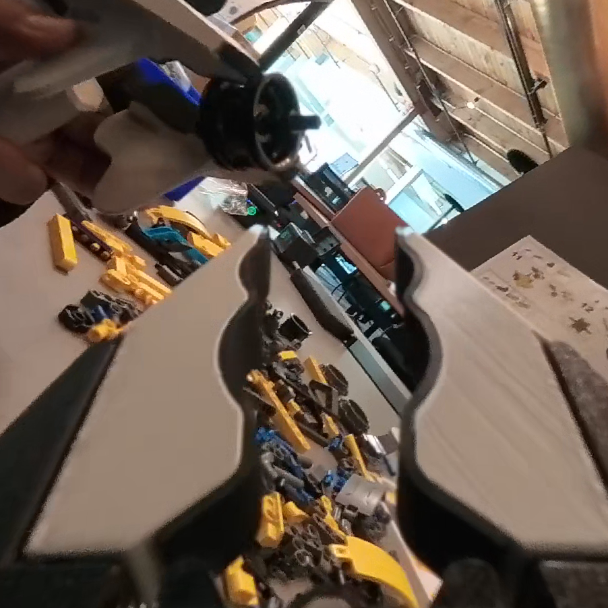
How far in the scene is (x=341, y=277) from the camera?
2.640 meters

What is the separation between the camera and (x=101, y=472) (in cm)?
7.4

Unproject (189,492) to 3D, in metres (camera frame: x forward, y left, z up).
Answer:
(0.071, 0.014, -0.024)

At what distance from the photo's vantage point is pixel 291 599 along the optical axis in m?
0.244

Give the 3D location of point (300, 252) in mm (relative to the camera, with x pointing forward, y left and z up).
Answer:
(892, 1, 87)

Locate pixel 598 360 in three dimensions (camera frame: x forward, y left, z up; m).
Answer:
(0.495, -0.279, -0.053)

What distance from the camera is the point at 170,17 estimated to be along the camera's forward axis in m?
0.168

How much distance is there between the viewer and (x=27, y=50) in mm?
192

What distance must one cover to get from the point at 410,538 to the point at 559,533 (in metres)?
0.022

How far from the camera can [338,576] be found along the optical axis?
0.903 feet

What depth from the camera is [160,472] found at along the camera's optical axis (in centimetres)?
7.4

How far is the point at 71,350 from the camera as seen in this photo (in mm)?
264

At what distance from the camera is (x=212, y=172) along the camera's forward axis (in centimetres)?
21.5
